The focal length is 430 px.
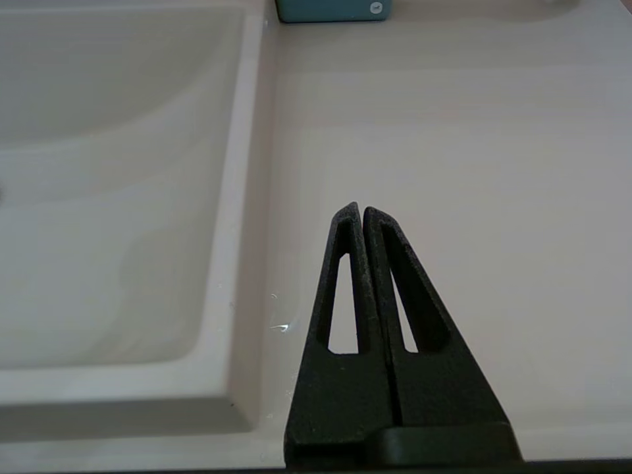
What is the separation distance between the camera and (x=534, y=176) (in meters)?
0.317

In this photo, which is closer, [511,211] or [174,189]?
[511,211]

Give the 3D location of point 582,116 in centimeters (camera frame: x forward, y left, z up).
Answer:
(35.0, -22.8, 10.3)

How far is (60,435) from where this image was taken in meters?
0.222

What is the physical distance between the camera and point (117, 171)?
39.9 centimetres

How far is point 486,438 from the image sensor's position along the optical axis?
0.061 meters

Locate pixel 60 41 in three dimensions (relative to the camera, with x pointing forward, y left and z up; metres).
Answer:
(0.379, 0.224, 0.171)

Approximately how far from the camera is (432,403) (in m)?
0.067

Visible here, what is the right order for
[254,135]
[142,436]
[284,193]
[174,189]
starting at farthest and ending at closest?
[174,189] → [284,193] → [254,135] → [142,436]

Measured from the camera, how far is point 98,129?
1.390 ft

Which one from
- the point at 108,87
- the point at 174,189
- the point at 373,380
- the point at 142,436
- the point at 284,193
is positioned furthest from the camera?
the point at 108,87

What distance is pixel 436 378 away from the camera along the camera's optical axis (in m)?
0.071

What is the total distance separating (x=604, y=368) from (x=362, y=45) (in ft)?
1.116

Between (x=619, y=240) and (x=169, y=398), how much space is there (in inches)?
11.80

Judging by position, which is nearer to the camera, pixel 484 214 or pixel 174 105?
pixel 484 214

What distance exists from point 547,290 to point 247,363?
19.3 centimetres

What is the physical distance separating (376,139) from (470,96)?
10.0cm

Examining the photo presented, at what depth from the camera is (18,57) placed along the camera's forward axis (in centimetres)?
38.8

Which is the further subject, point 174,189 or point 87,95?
point 87,95

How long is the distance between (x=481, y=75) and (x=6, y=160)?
0.465 m

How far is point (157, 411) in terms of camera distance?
0.644 feet

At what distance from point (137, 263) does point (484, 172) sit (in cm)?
27.7

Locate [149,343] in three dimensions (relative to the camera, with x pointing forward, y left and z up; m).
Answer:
(0.294, 0.114, -0.073)
